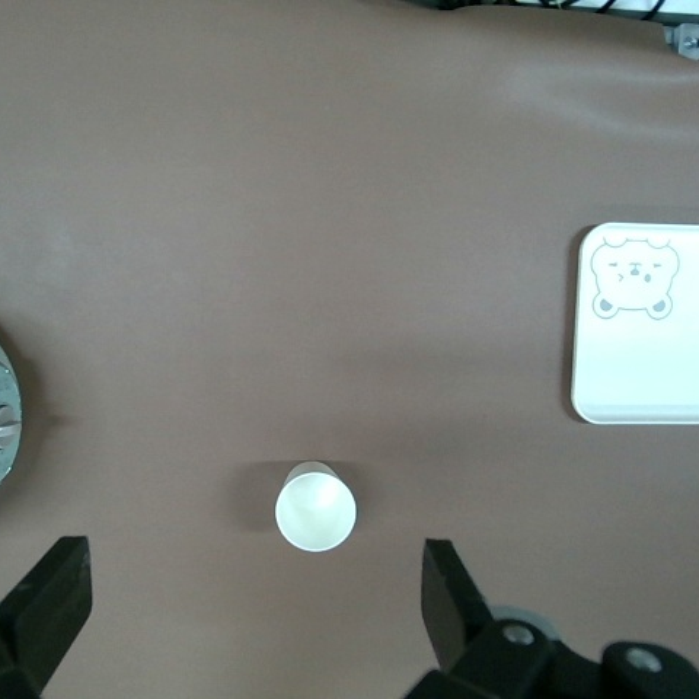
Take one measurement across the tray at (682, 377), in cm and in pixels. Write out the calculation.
True size ≈ 22.2 cm
Edge pixels: (661, 224), (661, 424)
Size in the image = 424 − 224 = 200 px
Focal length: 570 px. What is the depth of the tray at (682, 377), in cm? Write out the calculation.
Depth = focal length × true size ÷ size in the image = 570 × 22.2 ÷ 200 = 63.3 cm
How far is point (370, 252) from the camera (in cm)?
60.5
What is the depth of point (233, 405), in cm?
60.9
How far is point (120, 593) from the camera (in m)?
0.617
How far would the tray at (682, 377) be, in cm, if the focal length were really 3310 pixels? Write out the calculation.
Depth = focal length × true size ÷ size in the image = 3310 × 22.2 ÷ 200 = 367.4 cm
